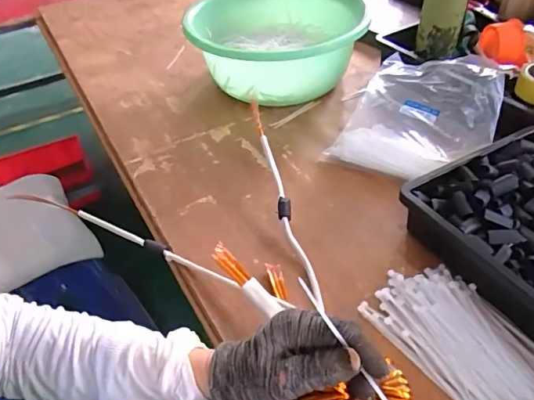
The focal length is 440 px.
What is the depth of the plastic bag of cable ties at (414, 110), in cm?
65.8
